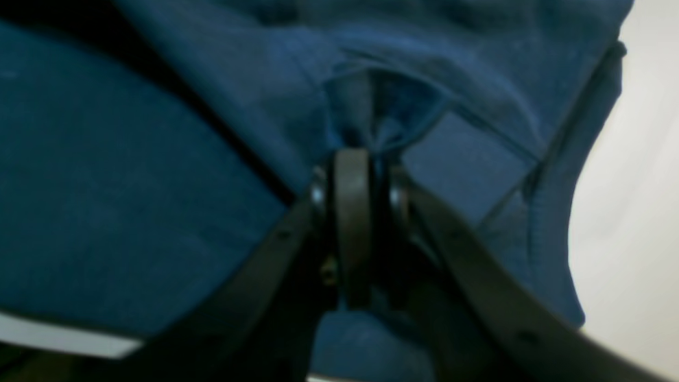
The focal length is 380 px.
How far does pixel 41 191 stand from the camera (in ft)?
0.49

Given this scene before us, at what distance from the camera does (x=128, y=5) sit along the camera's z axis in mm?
136

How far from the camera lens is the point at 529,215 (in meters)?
0.18

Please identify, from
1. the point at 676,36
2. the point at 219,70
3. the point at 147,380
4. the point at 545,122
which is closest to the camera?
the point at 147,380

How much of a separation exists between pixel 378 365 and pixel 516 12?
0.18m

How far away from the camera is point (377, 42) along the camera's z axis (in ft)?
0.52

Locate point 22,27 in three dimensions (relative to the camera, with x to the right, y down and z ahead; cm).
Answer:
(-12.0, -6.2, 15.6)

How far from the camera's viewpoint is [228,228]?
0.16 meters

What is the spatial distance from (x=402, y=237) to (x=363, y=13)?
0.11 meters

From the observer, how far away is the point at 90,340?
0.486ft

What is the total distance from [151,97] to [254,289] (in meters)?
0.12

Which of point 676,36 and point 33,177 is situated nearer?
point 33,177

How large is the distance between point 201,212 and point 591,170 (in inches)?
7.99

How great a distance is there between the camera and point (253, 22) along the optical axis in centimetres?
15.6

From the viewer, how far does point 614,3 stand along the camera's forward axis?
178mm

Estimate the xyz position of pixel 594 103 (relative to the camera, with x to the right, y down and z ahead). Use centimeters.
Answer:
(14.2, -4.8, 19.8)

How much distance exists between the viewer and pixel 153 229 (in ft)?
0.51

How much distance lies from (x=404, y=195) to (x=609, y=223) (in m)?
0.17

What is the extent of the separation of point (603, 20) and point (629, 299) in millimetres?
152

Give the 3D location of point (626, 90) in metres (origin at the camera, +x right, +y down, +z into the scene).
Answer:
(0.169, -0.060, 0.209)

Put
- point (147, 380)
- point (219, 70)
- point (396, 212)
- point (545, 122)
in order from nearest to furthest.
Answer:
point (147, 380) < point (396, 212) < point (219, 70) < point (545, 122)

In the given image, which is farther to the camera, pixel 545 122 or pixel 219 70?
pixel 545 122

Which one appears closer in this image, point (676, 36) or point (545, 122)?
point (545, 122)
